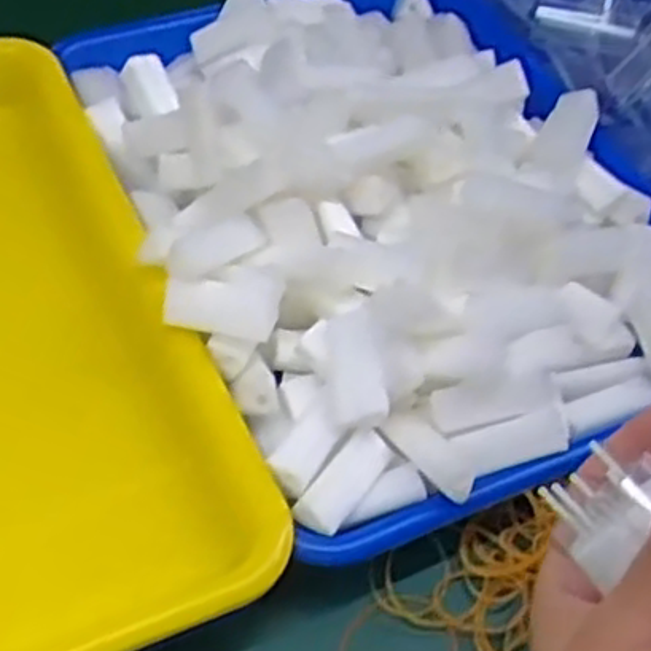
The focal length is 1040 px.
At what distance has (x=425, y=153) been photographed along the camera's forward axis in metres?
0.489

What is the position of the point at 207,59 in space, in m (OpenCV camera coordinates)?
(-0.063, -0.142, 0.560)

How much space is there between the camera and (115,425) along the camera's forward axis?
0.472m

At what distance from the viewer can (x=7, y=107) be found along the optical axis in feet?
1.751

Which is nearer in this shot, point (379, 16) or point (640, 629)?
point (640, 629)

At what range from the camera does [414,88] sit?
0.509m

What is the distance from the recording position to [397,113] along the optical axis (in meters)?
0.499

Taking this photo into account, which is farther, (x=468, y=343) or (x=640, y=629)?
(x=468, y=343)

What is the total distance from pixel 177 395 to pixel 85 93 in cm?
19.8

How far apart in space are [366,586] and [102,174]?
242 millimetres

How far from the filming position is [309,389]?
42.5 centimetres

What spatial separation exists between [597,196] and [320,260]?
0.479ft

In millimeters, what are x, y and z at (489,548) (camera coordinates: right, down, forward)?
(67, 91, 424)

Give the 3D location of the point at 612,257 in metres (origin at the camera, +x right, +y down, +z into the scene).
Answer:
(0.131, -0.031, 0.478)

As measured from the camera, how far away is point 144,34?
1.863 ft

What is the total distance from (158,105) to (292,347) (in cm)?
15.2

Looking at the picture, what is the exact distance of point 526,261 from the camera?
0.451 meters

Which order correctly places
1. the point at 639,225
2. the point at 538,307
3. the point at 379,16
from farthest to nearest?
the point at 379,16 → the point at 639,225 → the point at 538,307

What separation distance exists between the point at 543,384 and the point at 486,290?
46 mm

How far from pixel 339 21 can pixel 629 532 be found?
0.371 metres

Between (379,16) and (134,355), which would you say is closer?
(134,355)

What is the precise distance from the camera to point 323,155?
0.478m

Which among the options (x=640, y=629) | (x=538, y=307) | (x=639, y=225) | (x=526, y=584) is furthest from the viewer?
(x=639, y=225)
